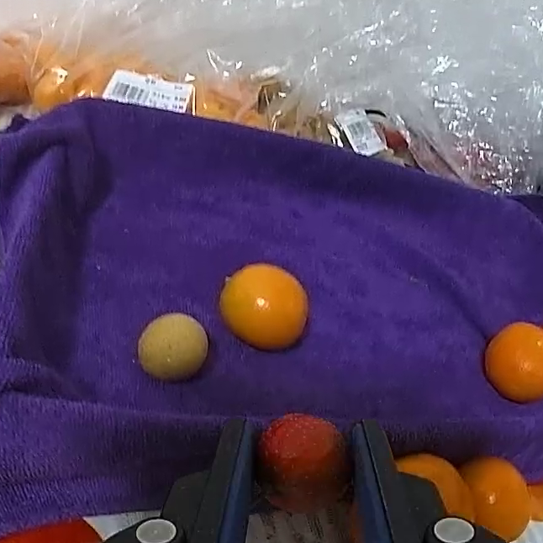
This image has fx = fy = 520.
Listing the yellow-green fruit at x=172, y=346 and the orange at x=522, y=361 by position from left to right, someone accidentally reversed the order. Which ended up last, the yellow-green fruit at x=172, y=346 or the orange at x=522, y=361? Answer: the yellow-green fruit
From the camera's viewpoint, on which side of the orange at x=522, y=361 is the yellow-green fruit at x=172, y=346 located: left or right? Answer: left
